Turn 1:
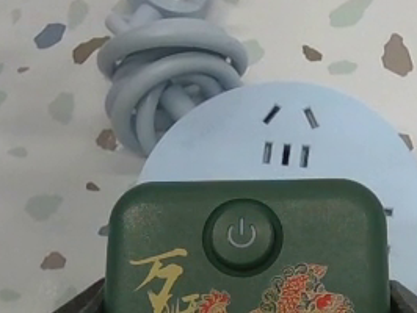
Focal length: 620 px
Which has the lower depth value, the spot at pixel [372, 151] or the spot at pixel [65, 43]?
the spot at pixel [372, 151]
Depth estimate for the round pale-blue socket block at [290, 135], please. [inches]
8.3in
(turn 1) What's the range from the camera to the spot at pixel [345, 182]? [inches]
4.9in
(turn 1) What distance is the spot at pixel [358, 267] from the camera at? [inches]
4.6in
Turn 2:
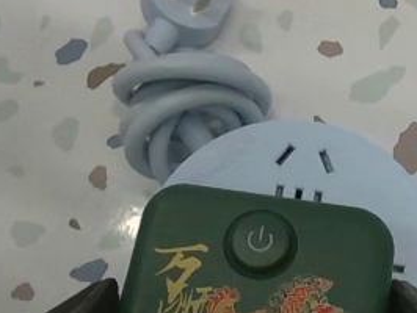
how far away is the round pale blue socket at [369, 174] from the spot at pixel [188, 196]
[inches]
3.1in
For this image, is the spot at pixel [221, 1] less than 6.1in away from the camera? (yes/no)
no
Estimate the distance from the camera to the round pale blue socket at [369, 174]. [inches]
7.8in
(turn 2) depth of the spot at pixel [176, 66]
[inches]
8.3in
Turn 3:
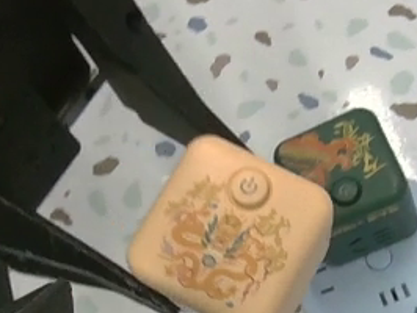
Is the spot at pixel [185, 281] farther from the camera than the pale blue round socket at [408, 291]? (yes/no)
no
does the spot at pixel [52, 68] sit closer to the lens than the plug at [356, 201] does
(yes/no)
yes
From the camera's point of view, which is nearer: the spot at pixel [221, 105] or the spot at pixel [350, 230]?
the spot at pixel [350, 230]
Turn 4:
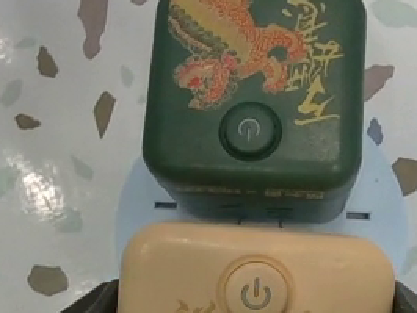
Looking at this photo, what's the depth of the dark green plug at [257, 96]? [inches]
6.3in
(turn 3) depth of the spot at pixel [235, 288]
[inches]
7.7in
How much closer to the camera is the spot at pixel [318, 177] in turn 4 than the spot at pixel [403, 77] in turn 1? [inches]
3.9in
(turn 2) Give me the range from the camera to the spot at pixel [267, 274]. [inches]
5.1in
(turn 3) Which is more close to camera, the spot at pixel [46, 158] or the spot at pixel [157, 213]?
the spot at pixel [157, 213]
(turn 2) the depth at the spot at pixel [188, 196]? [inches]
5.6in
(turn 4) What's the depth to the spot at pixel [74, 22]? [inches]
10.2in
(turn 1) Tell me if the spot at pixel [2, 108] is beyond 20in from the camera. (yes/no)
no
